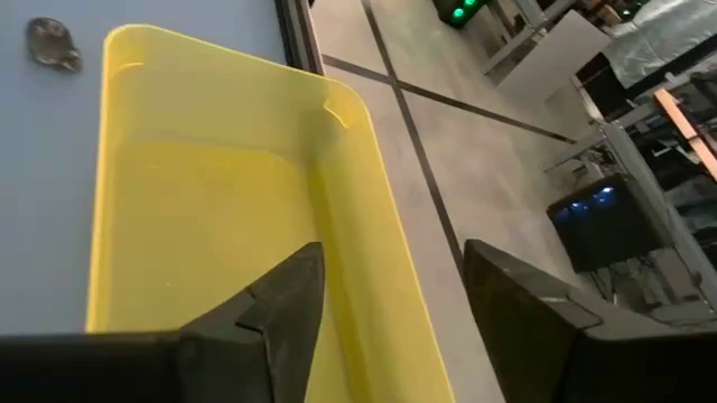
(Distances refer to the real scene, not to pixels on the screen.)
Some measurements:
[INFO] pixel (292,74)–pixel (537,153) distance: 2.89 m
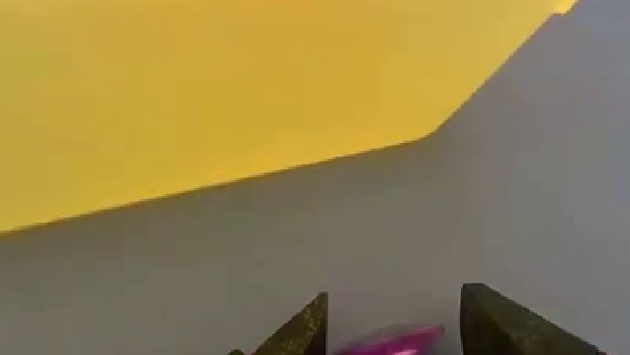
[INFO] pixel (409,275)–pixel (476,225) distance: 0.02 m
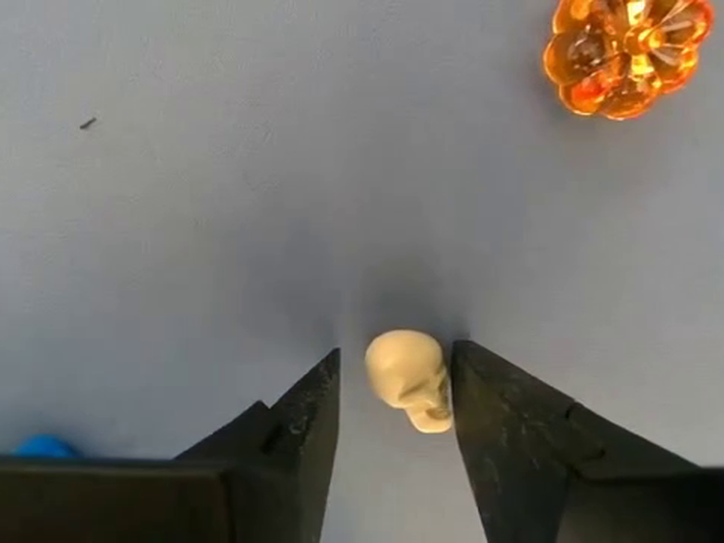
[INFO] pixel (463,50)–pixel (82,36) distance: 0.07 m
